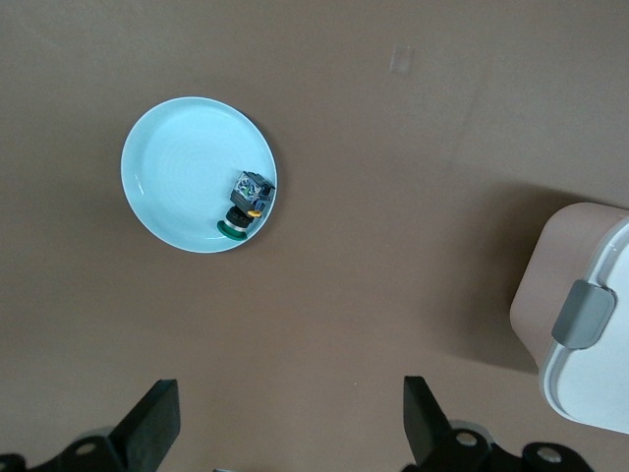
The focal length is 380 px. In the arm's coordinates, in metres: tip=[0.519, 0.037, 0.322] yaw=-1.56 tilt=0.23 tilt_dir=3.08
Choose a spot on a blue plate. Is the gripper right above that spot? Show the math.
Blue plate: at (173, 182)
Spot straight below the gripper: (312, 208)
Gap right in the image ~ -0.171 m
Gap up in the image ~ 0.038 m
Image right, in the arm's axes = (cos(yaw), sin(yaw)) = (cos(-1.56), sin(-1.56)) = (0.011, -1.000)
Image up, in the arm's axes = (-sin(yaw), cos(yaw)) = (1.000, 0.011)
Move = gap right * image right + gap up * image up = -0.171 * (0.011, -1.000) + 0.038 * (1.000, 0.011) = (0.036, 0.171) m
Goal = tip + move = (0.519, 0.037) + (0.036, 0.171) = (0.555, 0.208) m
Distance to move = sqrt(0.036**2 + 0.171**2) = 0.175 m
Lined up (within 0.02 m)? 0.175 >= 0.02, so no
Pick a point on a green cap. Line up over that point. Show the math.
Green cap: at (247, 206)
Spot straight below the gripper: (312, 208)
Gap right in the image ~ -0.075 m
Gap up in the image ~ 0.012 m
Image right, in the arm's axes = (cos(yaw), sin(yaw)) = (cos(-1.56), sin(-1.56)) = (0.011, -1.000)
Image up, in the arm's axes = (-sin(yaw), cos(yaw)) = (1.000, 0.011)
Move = gap right * image right + gap up * image up = -0.075 * (0.011, -1.000) + 0.012 * (1.000, 0.011) = (0.011, 0.075) m
Goal = tip + move = (0.519, 0.037) + (0.011, 0.075) = (0.530, 0.112) m
Distance to move = sqrt(0.011**2 + 0.075**2) = 0.076 m
Already lined up (within 0.02 m)? 0.076 >= 0.02, so no
